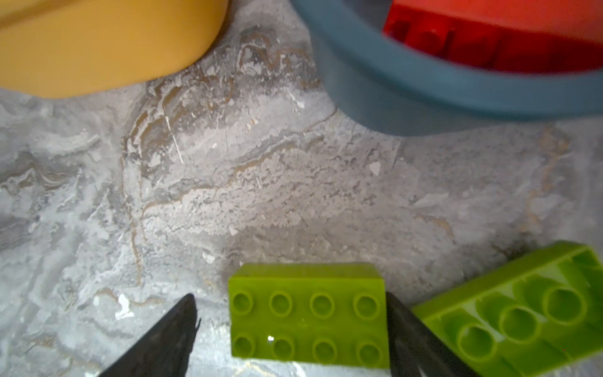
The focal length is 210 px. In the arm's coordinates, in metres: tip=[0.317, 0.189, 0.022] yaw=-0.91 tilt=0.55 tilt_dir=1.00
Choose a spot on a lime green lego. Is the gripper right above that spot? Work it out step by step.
Lime green lego: at (308, 313)
Spot straight below the gripper: (284, 304)
Offset right in the image ≈ 0.012 m
Offset up in the image ≈ 0.003 m
Image right, in the arm's axes = (cos(yaw), sin(yaw)) = (cos(-0.91), sin(-0.91)) = (0.614, -0.790)
Image up, in the arm's axes = (-sin(yaw), cos(yaw)) = (0.790, 0.614)
Move = offset right × image right + offset up × image up = 0.012 × (0.614, -0.790) + 0.003 × (0.790, 0.614) = (0.010, -0.008) m
Target = tip + move = (0.317, 0.189) + (0.010, -0.008) = (0.327, 0.181) m
Distance to move = √(0.010² + (-0.008)²) = 0.013 m
Lined up (within 0.02 m)? 0.013 < 0.02, so yes
